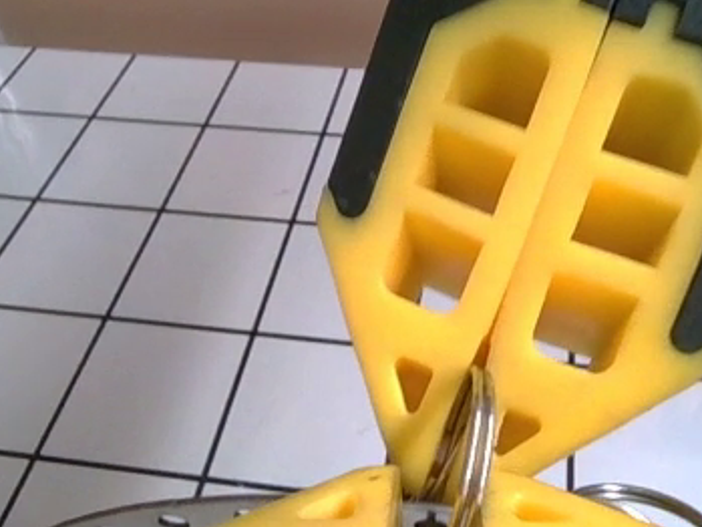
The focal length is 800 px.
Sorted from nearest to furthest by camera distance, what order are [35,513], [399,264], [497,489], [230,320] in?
[497,489] < [399,264] < [35,513] < [230,320]

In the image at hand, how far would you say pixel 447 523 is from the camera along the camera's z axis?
0.095 metres

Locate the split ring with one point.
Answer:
(467, 451)

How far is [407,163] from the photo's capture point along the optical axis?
3.85 inches

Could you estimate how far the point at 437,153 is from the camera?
10.2 centimetres

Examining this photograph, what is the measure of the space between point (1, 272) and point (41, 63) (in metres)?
0.261

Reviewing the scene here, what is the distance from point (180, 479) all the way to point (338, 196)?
0.390 meters

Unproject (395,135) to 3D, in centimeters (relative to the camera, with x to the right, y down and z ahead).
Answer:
(0.6, -1.6, 9.8)

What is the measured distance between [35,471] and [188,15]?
471 mm

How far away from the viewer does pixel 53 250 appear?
0.583m

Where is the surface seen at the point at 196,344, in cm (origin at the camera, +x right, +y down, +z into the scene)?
(-9.6, 5.1, 51.7)

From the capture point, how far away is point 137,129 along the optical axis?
0.669 metres

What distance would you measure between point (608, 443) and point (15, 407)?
1.148 feet

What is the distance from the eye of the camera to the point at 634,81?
0.091 meters

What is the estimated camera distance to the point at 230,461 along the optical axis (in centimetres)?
46.1

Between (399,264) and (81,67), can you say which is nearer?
(399,264)

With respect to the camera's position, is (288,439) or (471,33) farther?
(288,439)

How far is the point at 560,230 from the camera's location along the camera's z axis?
93 millimetres
